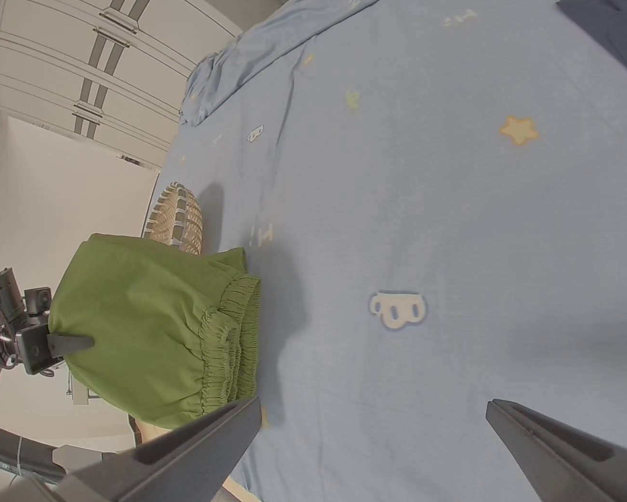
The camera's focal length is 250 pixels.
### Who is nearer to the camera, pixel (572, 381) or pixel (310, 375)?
In the depth comparison of pixel (572, 381) and pixel (310, 375), the closer one is pixel (572, 381).

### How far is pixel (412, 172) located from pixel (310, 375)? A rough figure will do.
distance from pixel (412, 172) to pixel (310, 375) is roughly 9 inches

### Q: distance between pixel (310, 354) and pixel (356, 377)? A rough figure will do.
Taking depth into account, pixel (310, 354) and pixel (356, 377) are 2 inches apart.

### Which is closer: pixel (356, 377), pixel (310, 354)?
Between pixel (356, 377) and pixel (310, 354), the one that comes first in depth is pixel (356, 377).

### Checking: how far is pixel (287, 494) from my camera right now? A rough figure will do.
Pixel (287, 494) is at a depth of 9 inches.

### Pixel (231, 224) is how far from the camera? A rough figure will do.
From the lens, pixel (231, 224) is about 17 inches away.

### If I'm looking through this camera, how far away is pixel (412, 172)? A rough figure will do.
The distance from the camera to pixel (412, 172) comes out to 9 inches.

